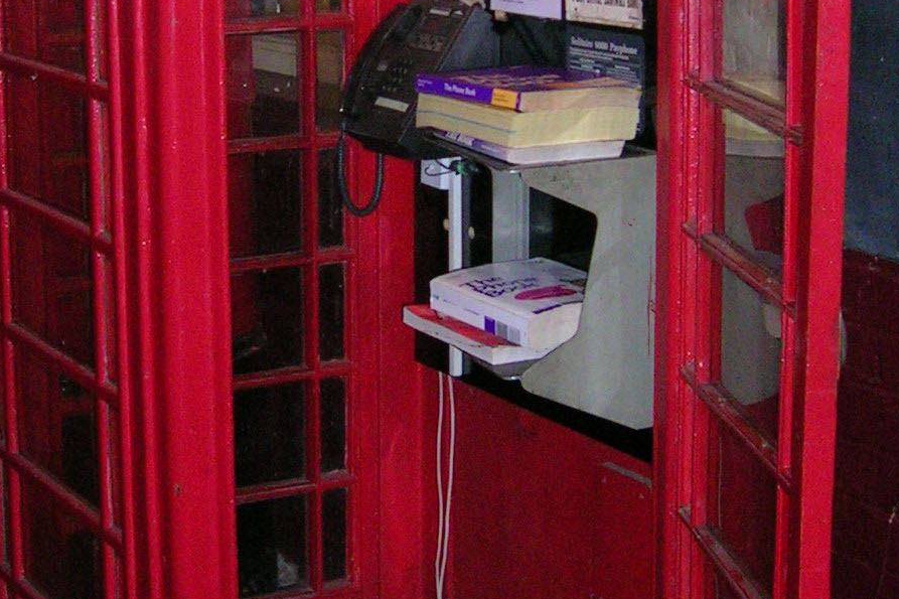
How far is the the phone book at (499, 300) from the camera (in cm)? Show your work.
Edges: (432, 279), (576, 331)
True size ≈ 29.1 cm
Size in the image = √((576 - 432)² + (331 - 279)²) = 153 px
Focal length ≈ 1800 px
Distance from the camera = focal length × true size / size in the image = 1800 × 29.1 / 153 = 342.4 cm
